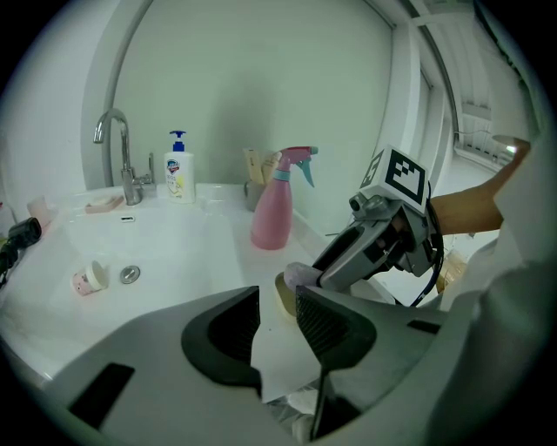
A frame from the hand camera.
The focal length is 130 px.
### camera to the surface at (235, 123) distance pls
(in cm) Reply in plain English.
I'd say 45.9 centimetres.

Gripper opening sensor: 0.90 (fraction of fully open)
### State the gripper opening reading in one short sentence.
The gripper opening reads 0.90 of fully open.

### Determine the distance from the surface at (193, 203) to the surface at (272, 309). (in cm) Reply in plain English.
Approximately 37.0 centimetres.

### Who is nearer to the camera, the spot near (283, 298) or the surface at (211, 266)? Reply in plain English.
The spot near (283, 298) sits closer.

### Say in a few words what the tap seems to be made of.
Shiny, chrome-like metal

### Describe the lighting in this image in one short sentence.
The scene is brightly and fairly evenly lit.

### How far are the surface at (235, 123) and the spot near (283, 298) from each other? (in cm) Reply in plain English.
Roughly 62.3 centimetres.

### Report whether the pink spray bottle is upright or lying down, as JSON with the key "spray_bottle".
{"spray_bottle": "upright"}

